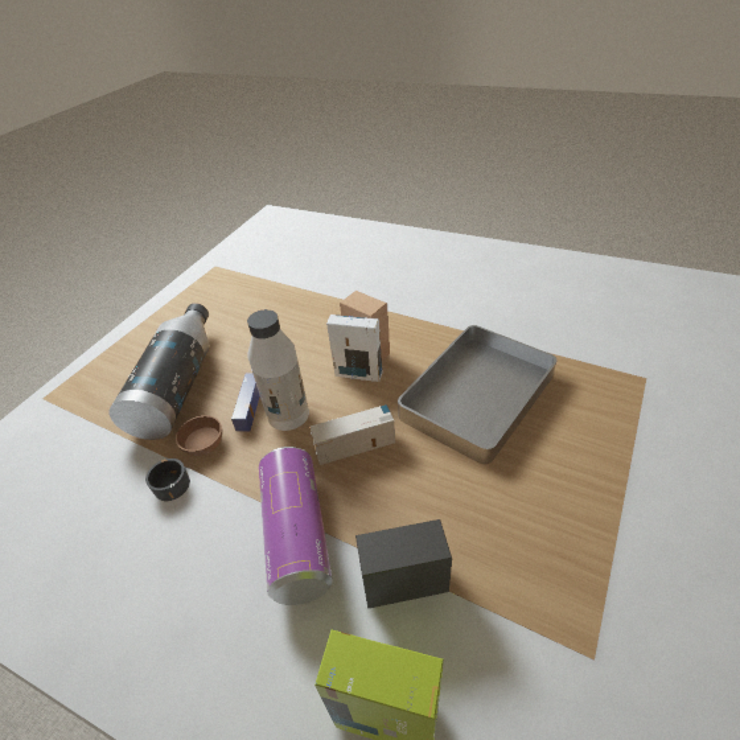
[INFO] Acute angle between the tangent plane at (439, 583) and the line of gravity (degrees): 0
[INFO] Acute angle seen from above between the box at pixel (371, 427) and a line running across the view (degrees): 18
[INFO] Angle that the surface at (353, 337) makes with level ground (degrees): 90
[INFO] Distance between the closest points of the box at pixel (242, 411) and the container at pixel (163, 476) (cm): 6.8
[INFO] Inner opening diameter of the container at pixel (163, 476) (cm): 3.4
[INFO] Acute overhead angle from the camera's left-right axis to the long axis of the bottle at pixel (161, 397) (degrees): 86
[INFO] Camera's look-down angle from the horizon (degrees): 44
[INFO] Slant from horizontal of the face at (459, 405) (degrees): 0
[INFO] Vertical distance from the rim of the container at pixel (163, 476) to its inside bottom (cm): 1.8
